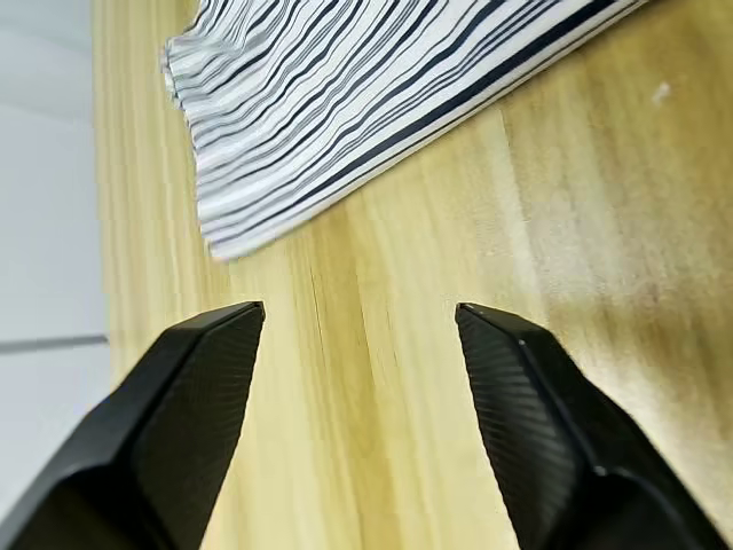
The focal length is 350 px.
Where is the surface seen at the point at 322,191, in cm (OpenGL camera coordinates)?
(-2.7, 5.8, -19.5)

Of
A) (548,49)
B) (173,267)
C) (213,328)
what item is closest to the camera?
(213,328)

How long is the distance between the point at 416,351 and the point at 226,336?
0.094 m

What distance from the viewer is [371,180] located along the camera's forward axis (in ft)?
0.554

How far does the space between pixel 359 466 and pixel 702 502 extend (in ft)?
0.447

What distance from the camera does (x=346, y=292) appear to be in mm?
186

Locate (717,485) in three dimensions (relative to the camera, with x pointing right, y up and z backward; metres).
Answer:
(0.090, -0.049, -0.087)

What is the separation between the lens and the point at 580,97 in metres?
0.109

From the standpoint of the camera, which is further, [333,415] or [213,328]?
[333,415]

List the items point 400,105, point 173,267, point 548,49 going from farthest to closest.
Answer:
1. point 173,267
2. point 400,105
3. point 548,49

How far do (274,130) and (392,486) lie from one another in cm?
21.8

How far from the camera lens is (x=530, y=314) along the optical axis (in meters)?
0.120

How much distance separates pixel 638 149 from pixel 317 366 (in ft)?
0.565

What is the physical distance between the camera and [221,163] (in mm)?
270

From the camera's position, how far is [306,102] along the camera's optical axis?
7.88 inches

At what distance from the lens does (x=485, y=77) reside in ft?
0.411

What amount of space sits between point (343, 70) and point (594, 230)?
0.472ft

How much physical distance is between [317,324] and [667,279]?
0.516 ft

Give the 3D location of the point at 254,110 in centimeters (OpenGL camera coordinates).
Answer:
(-7.9, 12.6, -23.8)

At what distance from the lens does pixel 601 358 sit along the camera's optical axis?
0.105 m

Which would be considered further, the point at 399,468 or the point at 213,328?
the point at 399,468

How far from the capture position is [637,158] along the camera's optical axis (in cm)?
10.0

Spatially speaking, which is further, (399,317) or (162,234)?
(162,234)
